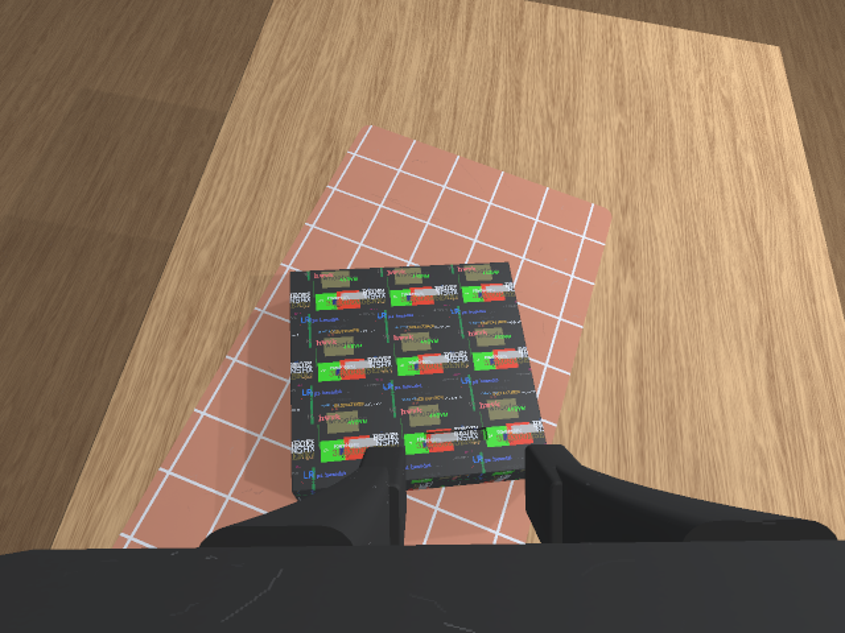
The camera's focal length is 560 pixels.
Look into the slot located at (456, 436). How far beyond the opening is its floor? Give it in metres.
Approximately 0.006 meters
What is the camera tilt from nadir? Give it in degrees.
Approximately 27 deg
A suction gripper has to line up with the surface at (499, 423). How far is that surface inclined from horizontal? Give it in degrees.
Approximately 0 deg
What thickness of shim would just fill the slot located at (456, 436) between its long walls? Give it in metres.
Approximately 0.009 meters
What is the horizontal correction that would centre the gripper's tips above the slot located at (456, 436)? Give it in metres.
Approximately 0.083 meters
